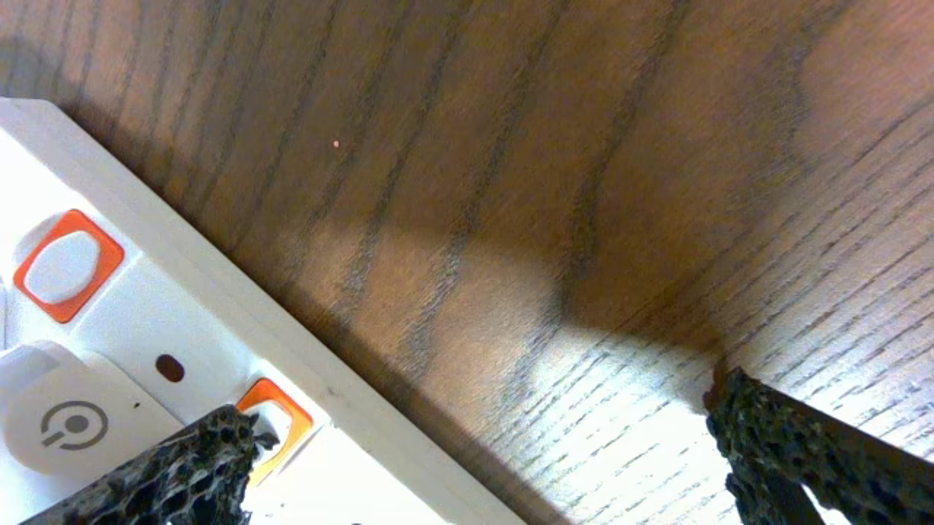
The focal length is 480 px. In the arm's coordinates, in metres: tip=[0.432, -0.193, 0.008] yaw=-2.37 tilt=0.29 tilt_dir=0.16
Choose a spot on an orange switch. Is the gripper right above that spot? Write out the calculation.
Orange switch: at (275, 416)
Spot straight below the gripper: (479, 390)
Offset right in the picture ≈ -0.040 m
Offset up in the picture ≈ -0.001 m
Picture right, in the arm's axes = (cos(yaw), sin(yaw)) = (cos(-2.37), sin(-2.37)) = (-0.717, -0.697)
Picture up, in the arm's axes = (-sin(yaw), cos(yaw)) = (0.697, -0.717)
Move = offset right * picture right + offset up * picture up = -0.040 * (-0.717, -0.697) + (-0.001) * (0.697, -0.717) = (0.028, 0.029) m
Target = tip + move = (0.432, -0.193) + (0.028, 0.029) = (0.460, -0.164) m
Length of the move = sqrt(0.028^2 + 0.029^2) = 0.040 m
Lined up (within 0.02 m)? 0.040 >= 0.02, so no
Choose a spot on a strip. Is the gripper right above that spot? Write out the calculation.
Strip: at (146, 350)
Spot straight below the gripper: (479, 390)
Offset right in the picture ≈ -0.067 m
Offset up in the picture ≈ 0.014 m
Picture right, in the arm's axes = (cos(yaw), sin(yaw)) = (cos(-2.37), sin(-2.37)) = (-0.717, -0.697)
Picture up, in the arm's axes = (-sin(yaw), cos(yaw)) = (0.697, -0.717)
Move = offset right * picture right + offset up * picture up = -0.067 * (-0.717, -0.697) + 0.014 * (0.697, -0.717) = (0.058, 0.037) m
Target = tip + move = (0.432, -0.193) + (0.058, 0.037) = (0.490, -0.156) m
Length of the move = sqrt(0.058^2 + 0.037^2) = 0.069 m
Lined up (within 0.02 m)? 0.069 >= 0.02, so no
